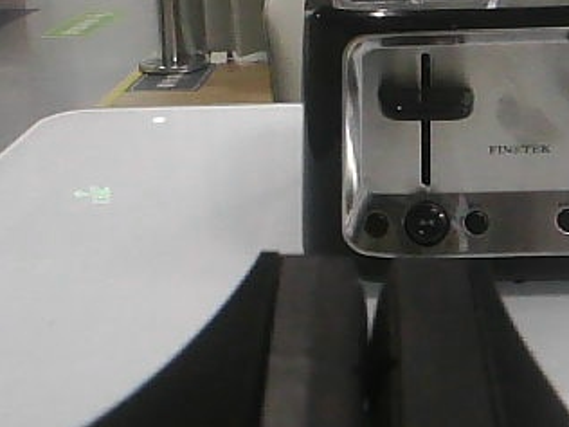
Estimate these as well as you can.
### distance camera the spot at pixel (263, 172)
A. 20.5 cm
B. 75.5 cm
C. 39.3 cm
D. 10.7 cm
B

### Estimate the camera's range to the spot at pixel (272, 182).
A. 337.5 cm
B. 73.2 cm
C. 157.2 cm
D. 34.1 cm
B

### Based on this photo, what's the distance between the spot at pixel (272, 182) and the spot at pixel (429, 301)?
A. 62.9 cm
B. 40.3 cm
A

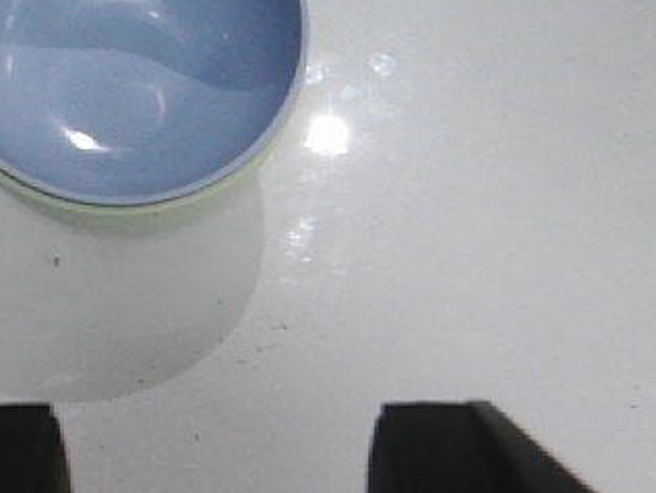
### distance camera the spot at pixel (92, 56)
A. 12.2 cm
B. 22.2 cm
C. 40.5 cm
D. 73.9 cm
C

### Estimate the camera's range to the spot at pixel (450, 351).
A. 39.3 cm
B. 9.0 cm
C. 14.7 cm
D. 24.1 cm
A

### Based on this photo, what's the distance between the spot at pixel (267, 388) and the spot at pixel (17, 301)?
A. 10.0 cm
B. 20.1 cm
A

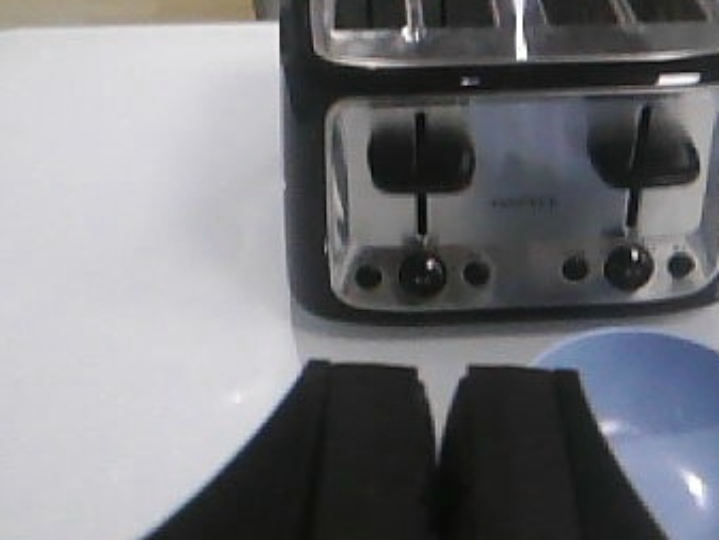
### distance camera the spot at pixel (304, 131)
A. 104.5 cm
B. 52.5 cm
B

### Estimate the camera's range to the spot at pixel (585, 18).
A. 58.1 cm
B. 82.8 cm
A

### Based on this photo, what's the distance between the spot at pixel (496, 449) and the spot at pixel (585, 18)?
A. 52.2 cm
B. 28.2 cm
A

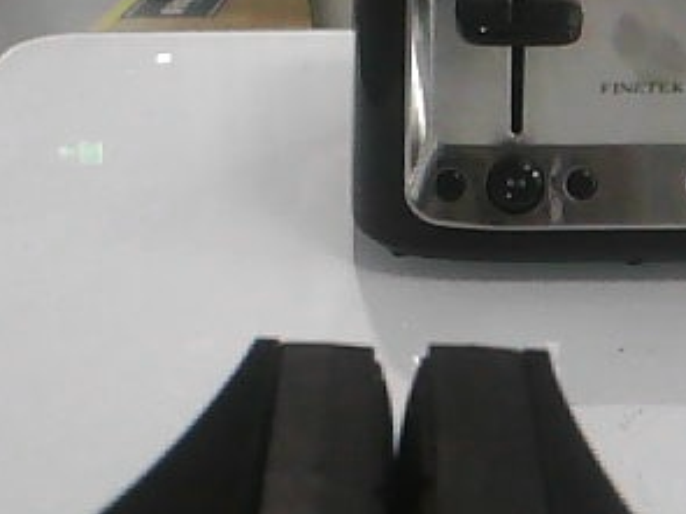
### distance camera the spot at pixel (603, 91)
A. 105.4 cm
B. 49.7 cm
B

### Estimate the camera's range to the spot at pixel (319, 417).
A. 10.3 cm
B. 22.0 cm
A

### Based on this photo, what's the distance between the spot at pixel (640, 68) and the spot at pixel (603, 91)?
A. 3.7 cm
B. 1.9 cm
B

